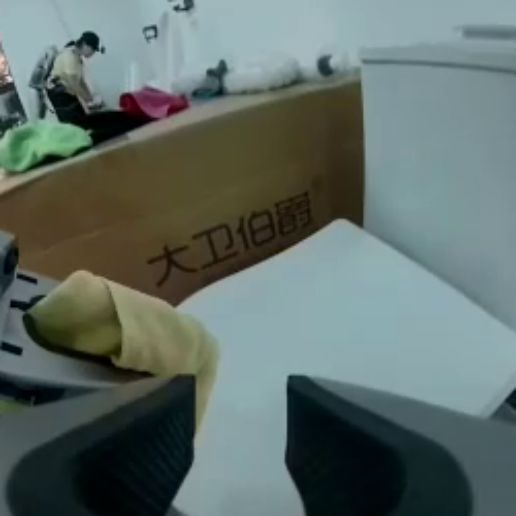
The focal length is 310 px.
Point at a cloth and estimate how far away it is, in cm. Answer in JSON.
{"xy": [120, 318], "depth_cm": 17.4}
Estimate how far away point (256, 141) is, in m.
0.53
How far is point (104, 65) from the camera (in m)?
3.17
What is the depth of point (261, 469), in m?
0.26
